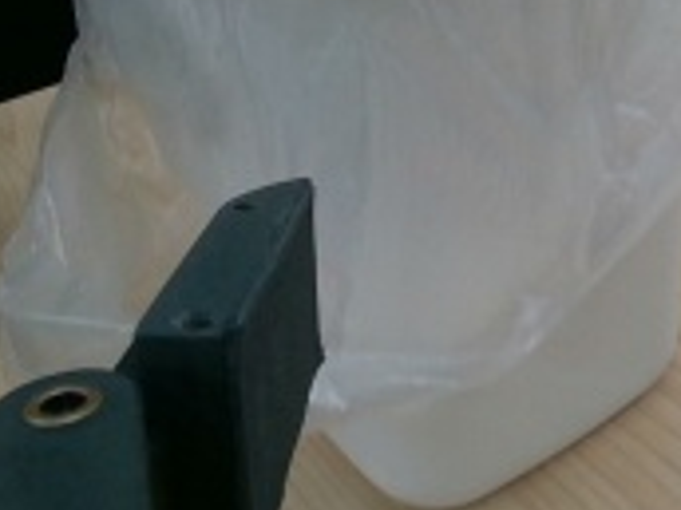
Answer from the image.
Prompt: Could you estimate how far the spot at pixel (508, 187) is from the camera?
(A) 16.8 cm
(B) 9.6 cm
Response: A

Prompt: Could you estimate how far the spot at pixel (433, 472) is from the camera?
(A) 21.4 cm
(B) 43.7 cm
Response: A

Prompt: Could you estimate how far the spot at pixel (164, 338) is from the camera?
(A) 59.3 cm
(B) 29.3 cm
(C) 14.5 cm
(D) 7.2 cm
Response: D

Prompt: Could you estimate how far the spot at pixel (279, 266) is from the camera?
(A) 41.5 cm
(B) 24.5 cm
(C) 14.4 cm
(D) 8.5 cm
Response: D

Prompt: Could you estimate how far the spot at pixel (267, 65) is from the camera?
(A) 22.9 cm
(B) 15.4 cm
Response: B

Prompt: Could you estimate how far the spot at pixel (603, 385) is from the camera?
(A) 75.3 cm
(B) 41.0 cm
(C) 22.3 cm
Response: C

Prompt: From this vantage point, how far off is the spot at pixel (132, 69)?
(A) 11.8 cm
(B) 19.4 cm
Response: B

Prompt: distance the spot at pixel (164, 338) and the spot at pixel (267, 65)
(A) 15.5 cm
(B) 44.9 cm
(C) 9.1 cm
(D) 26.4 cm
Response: C

